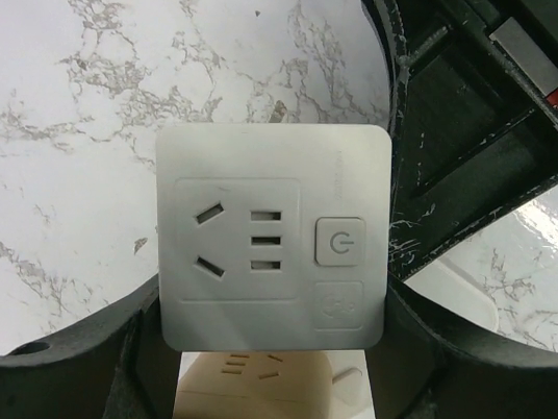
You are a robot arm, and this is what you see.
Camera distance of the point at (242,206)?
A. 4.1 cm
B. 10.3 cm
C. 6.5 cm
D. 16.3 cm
B. 10.3 cm
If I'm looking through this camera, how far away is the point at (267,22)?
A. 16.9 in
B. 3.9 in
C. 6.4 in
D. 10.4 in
D. 10.4 in
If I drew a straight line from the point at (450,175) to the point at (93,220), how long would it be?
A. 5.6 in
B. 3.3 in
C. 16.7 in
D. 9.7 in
D. 9.7 in
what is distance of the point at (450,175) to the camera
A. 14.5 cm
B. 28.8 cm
A. 14.5 cm
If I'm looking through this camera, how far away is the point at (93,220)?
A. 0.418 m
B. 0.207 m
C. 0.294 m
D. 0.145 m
C. 0.294 m
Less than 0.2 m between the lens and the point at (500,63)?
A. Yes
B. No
A. Yes
